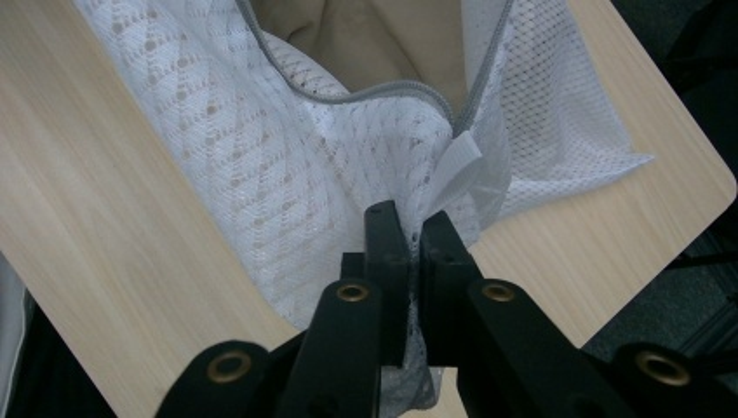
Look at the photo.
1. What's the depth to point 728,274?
1188 millimetres.
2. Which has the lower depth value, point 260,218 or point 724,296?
Point 260,218.
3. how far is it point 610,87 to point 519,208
176 millimetres.
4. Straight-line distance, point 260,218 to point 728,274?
1589 millimetres.
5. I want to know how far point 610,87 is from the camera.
393 millimetres.
